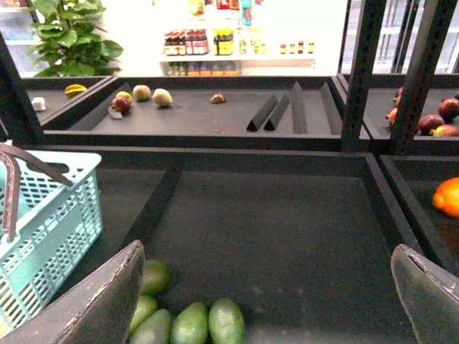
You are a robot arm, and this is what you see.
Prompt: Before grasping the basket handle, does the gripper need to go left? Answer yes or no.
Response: yes

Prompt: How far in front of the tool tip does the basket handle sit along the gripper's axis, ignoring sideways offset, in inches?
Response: 10.8 inches more.

